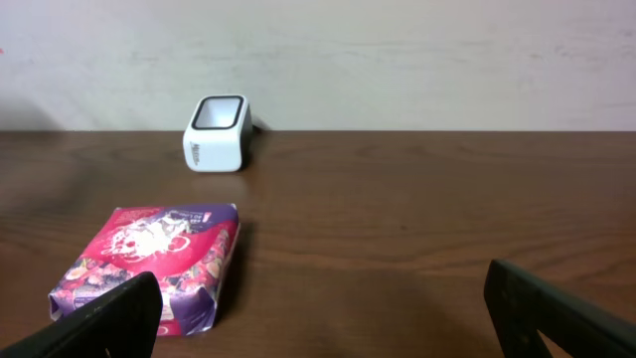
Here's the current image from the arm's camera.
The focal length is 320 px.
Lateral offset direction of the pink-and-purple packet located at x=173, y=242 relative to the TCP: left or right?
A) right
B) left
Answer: B
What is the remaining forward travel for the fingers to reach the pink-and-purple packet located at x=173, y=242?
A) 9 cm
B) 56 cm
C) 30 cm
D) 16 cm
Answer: D
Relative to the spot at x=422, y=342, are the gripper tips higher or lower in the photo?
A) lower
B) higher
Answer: B
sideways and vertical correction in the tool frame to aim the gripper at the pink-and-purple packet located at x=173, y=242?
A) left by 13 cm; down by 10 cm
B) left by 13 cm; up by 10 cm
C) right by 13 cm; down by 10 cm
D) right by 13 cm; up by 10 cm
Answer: A
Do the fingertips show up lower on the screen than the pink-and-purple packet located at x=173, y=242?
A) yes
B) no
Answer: A
